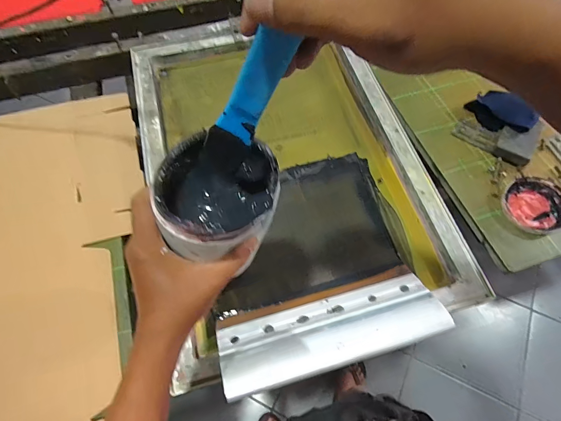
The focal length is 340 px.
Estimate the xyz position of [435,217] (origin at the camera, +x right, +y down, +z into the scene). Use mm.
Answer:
(251, 12, 549)

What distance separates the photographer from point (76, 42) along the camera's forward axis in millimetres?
799

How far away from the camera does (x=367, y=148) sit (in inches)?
25.08

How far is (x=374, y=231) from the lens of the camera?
0.562 metres

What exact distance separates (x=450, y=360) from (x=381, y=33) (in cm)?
147.8

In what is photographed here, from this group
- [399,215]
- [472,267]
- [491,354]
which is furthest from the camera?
[491,354]

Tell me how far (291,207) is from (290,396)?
0.962m

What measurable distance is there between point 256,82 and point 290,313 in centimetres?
35.7

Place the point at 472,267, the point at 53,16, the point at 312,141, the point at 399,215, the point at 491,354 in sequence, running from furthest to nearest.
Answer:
the point at 491,354 → the point at 53,16 → the point at 312,141 → the point at 399,215 → the point at 472,267

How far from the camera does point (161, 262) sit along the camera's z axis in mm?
279

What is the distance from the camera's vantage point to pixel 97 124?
683 millimetres

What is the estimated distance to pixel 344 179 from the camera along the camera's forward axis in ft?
1.982

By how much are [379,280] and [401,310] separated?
0.198ft

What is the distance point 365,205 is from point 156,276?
1.310 feet

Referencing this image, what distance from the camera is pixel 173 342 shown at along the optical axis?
285 millimetres

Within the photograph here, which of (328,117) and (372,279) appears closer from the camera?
(372,279)

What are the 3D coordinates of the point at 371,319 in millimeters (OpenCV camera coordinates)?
(121, 145, 450)

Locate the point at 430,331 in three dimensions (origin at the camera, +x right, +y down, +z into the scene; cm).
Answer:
(19.0, 15.3, 43.0)

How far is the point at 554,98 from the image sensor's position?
0.164m

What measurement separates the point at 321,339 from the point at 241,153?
0.896ft

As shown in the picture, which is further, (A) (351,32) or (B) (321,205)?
(B) (321,205)

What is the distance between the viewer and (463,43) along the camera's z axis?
14.8 cm

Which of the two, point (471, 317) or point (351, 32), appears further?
point (471, 317)
